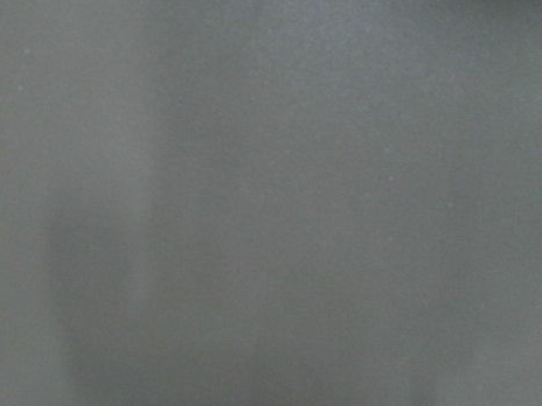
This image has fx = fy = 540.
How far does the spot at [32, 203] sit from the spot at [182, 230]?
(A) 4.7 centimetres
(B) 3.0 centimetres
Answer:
A
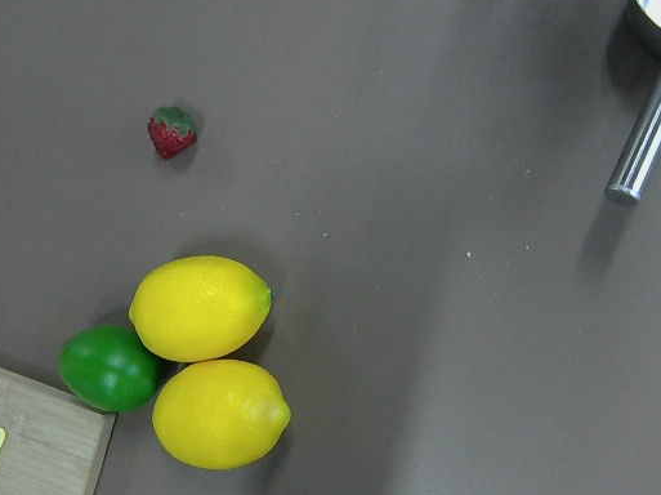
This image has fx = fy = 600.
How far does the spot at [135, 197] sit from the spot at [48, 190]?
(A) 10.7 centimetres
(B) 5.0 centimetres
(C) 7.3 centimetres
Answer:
C
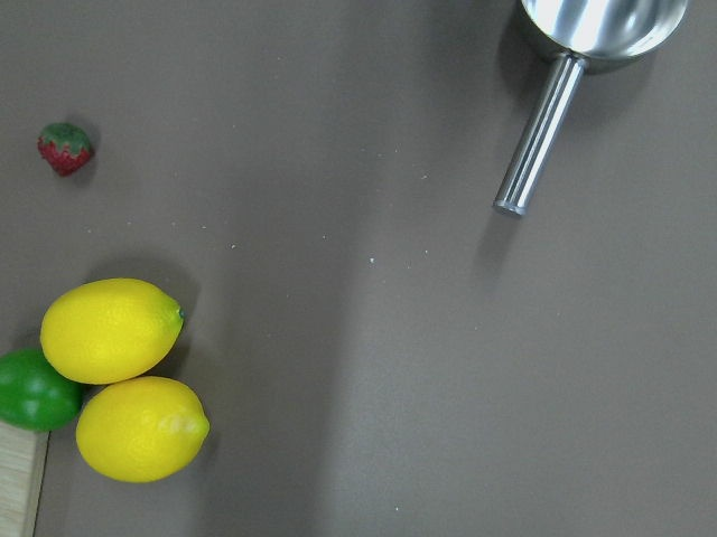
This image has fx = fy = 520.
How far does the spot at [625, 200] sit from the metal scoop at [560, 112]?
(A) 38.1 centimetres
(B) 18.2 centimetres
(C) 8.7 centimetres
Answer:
C
